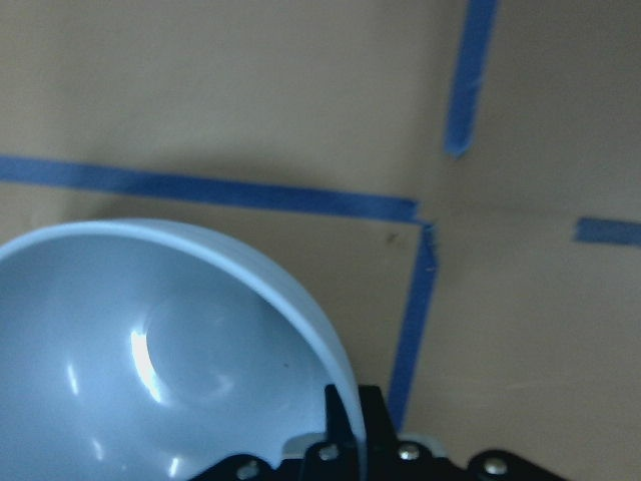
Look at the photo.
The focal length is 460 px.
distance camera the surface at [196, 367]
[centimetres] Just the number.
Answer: 18.5
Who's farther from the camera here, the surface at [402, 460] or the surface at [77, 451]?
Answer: surface at [77, 451]
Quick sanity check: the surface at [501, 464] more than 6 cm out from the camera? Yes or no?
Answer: yes
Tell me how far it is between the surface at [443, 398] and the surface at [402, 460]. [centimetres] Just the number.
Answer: 10.7
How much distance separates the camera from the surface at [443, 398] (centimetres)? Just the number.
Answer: 20.9
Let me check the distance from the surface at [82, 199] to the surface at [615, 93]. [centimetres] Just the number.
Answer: 20.5
